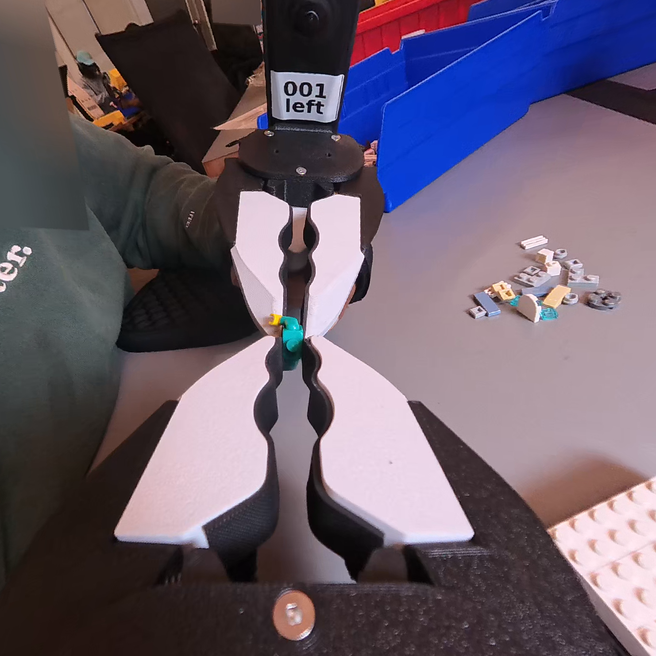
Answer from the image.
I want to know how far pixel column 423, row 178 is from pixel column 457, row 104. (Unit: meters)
0.071m
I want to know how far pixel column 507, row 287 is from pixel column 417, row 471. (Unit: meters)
0.231m
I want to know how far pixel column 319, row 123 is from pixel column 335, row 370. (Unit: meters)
0.185m
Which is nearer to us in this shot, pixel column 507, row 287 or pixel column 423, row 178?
Pixel column 507, row 287
